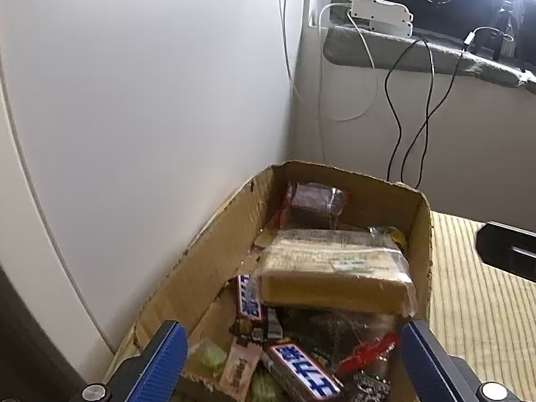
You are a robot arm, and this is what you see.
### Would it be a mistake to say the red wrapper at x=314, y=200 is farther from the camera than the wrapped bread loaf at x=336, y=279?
no

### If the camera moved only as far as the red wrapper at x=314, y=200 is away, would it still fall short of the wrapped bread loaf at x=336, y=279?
no

